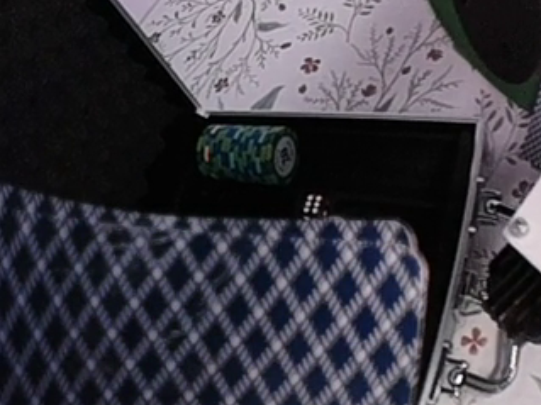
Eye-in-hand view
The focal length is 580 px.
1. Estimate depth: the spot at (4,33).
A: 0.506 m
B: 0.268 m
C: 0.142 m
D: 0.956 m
B
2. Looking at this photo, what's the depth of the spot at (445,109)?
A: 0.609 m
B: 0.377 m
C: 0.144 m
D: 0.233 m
B
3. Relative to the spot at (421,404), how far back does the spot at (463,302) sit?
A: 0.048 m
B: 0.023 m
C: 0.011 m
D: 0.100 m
A
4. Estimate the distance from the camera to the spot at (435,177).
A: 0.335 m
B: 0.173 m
A
